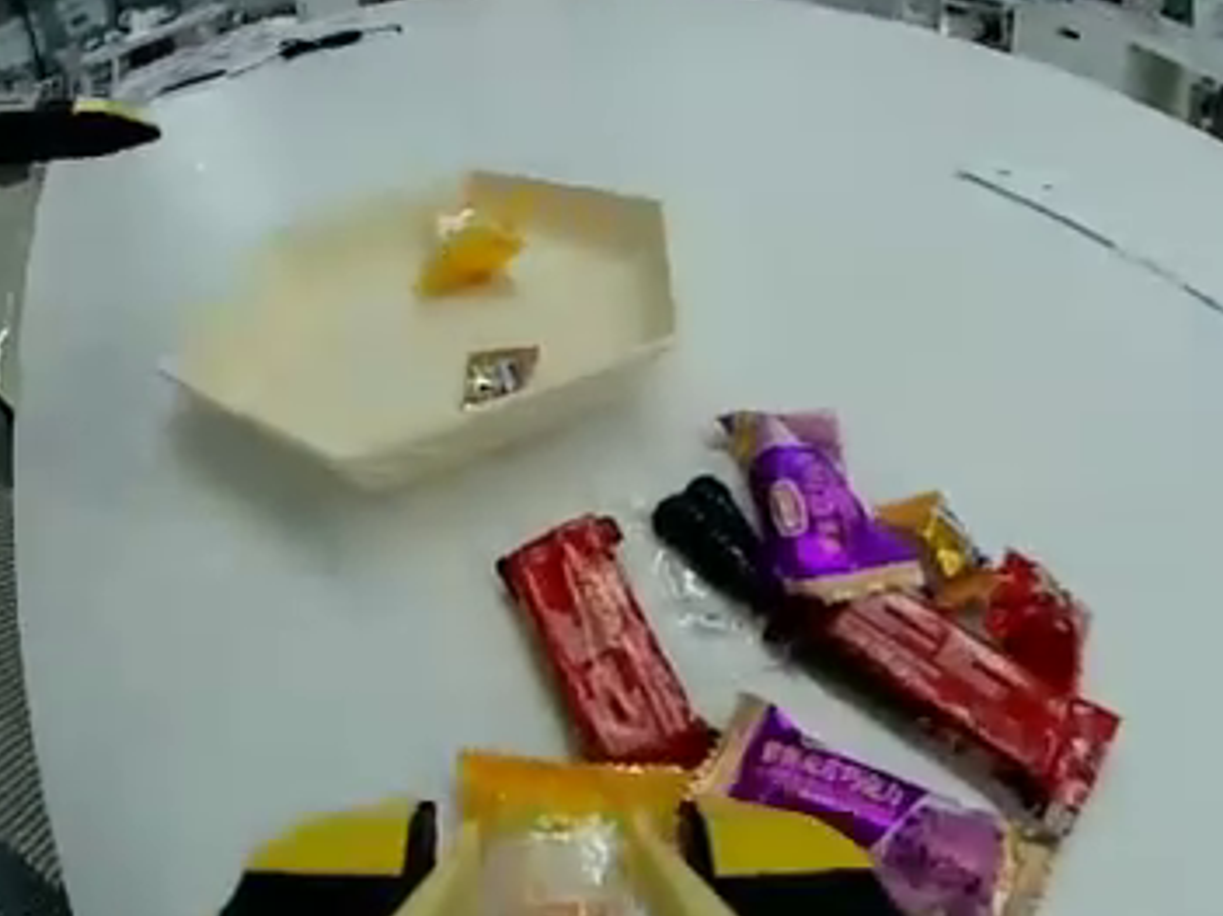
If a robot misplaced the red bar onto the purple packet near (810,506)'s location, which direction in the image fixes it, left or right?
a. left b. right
a. left
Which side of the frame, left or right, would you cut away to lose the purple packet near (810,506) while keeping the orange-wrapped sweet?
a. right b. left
a. right
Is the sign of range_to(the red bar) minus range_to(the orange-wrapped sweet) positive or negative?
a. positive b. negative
b. negative
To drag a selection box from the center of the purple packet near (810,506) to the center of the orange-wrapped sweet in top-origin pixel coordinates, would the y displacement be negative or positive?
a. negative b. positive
a. negative
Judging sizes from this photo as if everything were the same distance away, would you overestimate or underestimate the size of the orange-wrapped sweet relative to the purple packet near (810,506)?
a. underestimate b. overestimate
a. underestimate
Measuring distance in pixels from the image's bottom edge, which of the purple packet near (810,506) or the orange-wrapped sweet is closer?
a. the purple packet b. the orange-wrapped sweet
a. the purple packet
